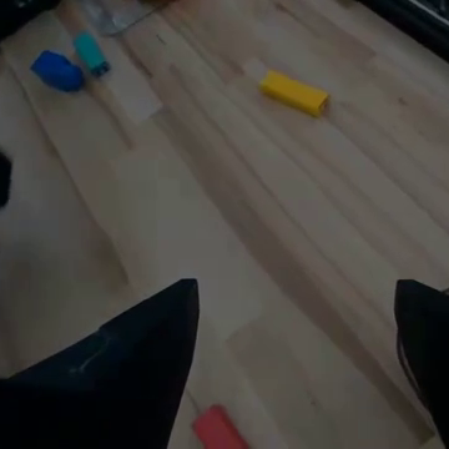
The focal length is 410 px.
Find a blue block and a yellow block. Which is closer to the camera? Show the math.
Blue block: at (60, 74), depth ≈ 50.3 cm
Yellow block: at (303, 97), depth ≈ 41.5 cm
Compare the depths: 41.5 < 50.3
Closer: yellow block
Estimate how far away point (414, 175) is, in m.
0.372
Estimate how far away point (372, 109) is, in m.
0.409
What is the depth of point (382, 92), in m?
0.414
